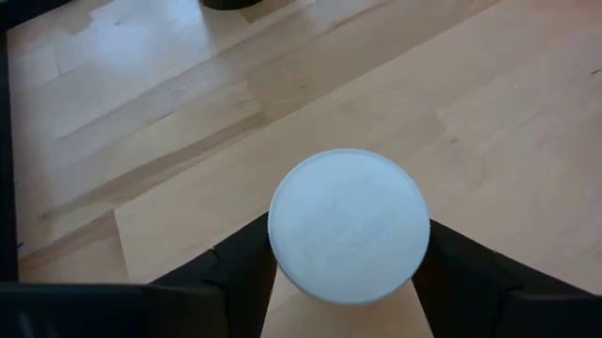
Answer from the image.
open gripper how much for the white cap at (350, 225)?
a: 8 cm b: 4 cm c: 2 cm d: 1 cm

b

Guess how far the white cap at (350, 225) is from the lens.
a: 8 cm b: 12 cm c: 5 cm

a

